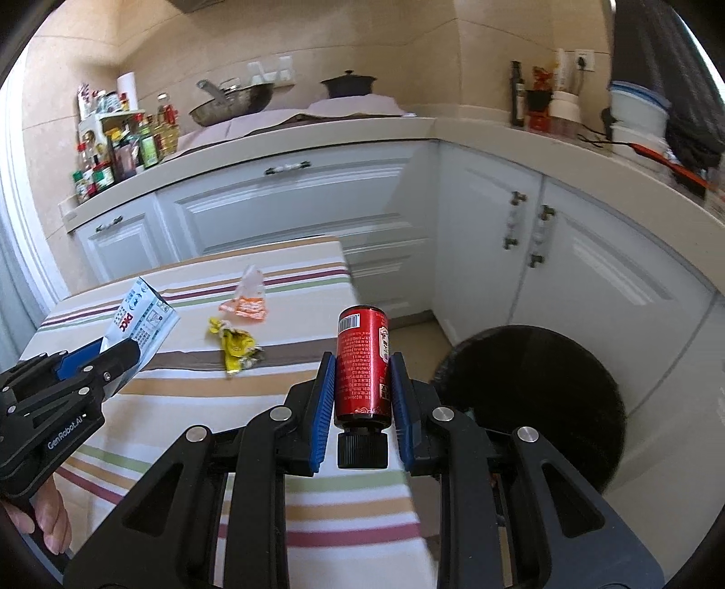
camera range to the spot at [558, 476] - 4.7 centimeters
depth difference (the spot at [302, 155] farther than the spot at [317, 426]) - 56.0 centimeters
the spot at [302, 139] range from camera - 60.4 centimeters
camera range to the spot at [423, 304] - 103.4 centimeters
